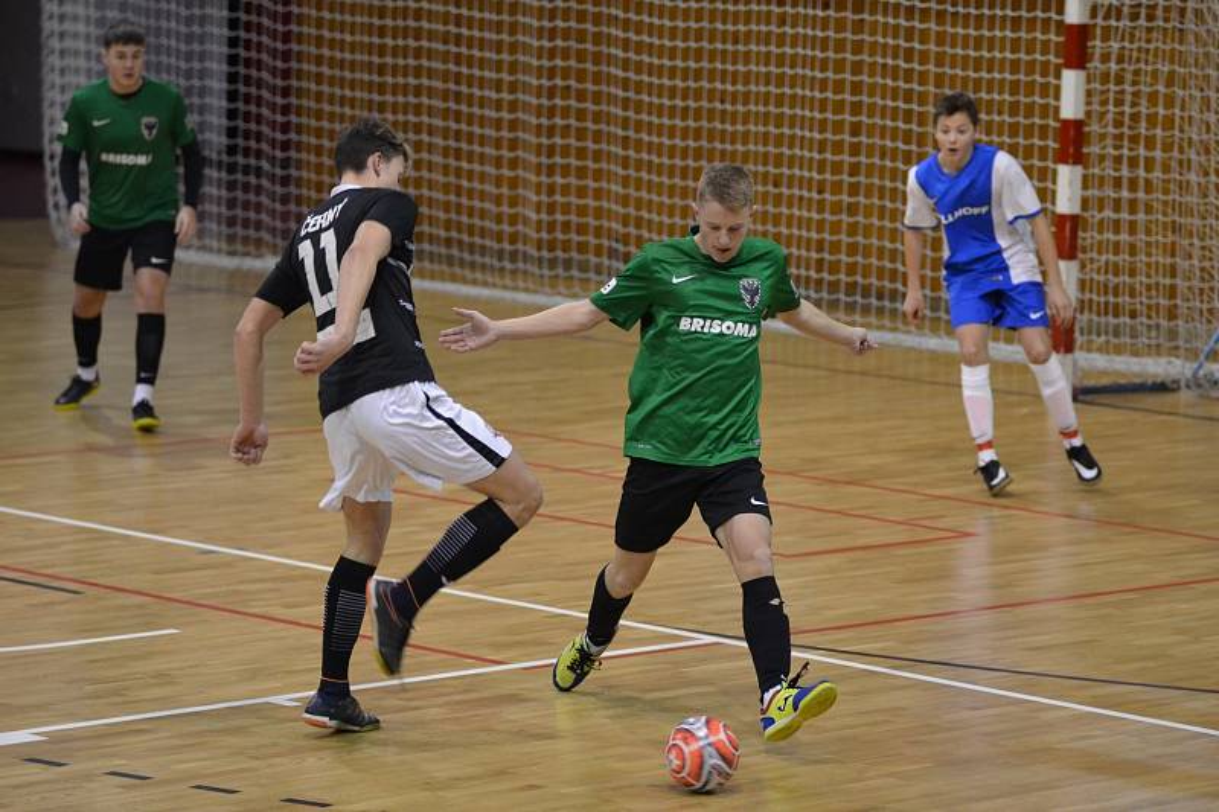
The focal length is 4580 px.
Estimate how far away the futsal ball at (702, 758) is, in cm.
1101.0
